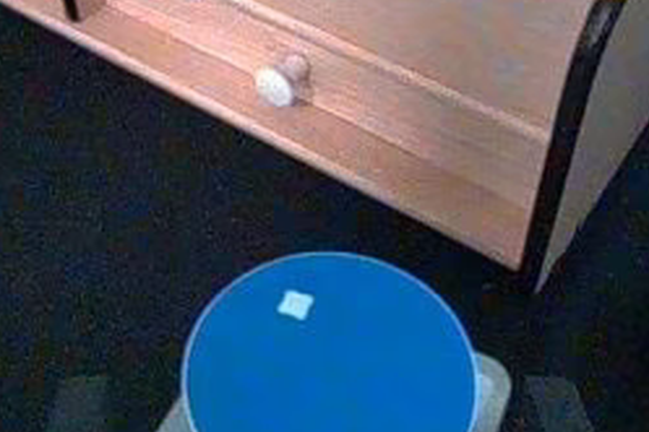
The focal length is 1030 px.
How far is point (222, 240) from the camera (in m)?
0.277
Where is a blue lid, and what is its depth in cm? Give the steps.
Location: (329, 370)
Endpoints: (183, 385), (475, 385)
Size in pixels = 475 − 183 = 292 px
True size ≈ 5.2 cm
Depth = focal length × true size ÷ size in pixels = 1030 × 5.2 ÷ 292 = 18.3 cm
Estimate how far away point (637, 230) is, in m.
0.274
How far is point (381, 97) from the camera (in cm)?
27.7
